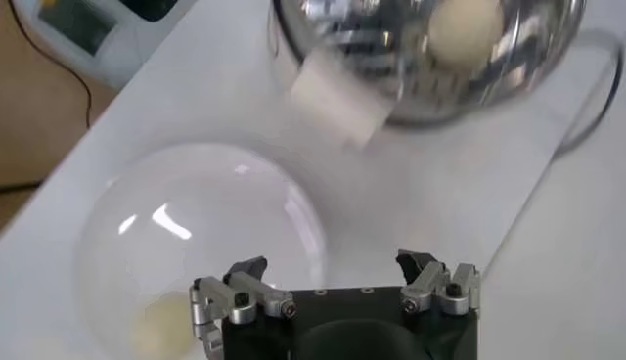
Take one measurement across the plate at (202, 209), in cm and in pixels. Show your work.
True size ≈ 30.9 cm
Opposite edges: (75, 281), (305, 194)
Size in the image = √((305 − 75)² + (281 − 194)²) = 246 px
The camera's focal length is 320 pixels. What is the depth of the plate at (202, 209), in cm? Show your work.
Depth = focal length × true size ÷ size in the image = 320 × 30.9 ÷ 246 = 40.2 cm
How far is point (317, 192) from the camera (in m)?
0.474
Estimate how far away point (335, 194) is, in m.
0.480
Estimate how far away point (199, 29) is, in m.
0.435
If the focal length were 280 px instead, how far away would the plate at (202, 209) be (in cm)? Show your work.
Depth = focal length × true size ÷ size in the image = 280 × 30.9 ÷ 246 = 35.2 cm
